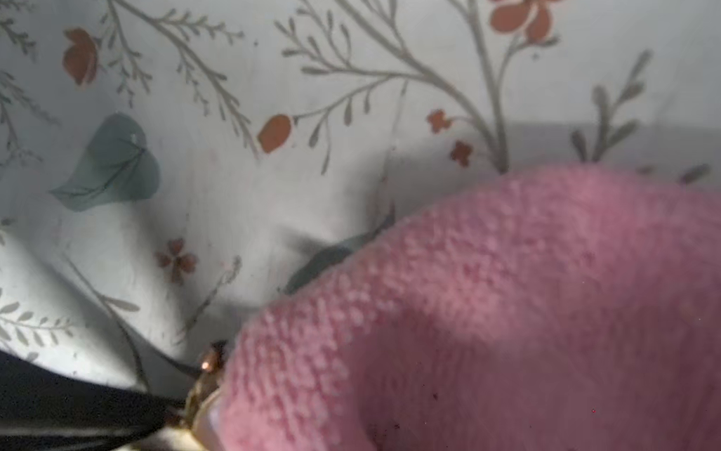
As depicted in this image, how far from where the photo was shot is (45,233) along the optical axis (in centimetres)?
11.9

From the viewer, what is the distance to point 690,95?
0.243ft

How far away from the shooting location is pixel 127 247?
11.2 centimetres

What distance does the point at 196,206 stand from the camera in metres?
0.10

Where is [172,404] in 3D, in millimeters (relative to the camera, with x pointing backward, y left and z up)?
(-99, 40, -35)

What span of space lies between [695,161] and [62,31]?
13.1cm

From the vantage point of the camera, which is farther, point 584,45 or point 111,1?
point 111,1

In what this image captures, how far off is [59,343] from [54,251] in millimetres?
24

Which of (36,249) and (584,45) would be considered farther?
(36,249)

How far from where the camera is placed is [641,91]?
0.08 metres

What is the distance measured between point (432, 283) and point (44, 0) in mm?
109

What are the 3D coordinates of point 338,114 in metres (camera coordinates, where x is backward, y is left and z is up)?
(-0.091, 0.005, 0.020)

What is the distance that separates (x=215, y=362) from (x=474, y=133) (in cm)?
7.3

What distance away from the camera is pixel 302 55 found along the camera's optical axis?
0.09 metres

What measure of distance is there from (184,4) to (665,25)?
8.8 centimetres

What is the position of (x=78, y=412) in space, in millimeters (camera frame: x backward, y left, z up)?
(-82, 50, -31)

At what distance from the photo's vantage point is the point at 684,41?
7.3 centimetres

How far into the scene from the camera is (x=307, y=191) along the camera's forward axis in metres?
0.10

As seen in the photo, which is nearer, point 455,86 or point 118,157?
point 455,86

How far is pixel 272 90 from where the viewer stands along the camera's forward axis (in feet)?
0.31

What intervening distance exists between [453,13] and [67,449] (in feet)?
0.33
